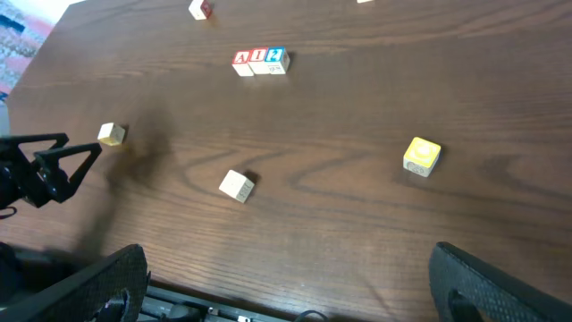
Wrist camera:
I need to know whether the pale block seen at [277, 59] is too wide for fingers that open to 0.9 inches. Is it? Yes
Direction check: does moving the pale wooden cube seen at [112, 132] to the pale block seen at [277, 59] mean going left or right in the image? Right
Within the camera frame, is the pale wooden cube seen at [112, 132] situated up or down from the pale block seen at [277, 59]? Down
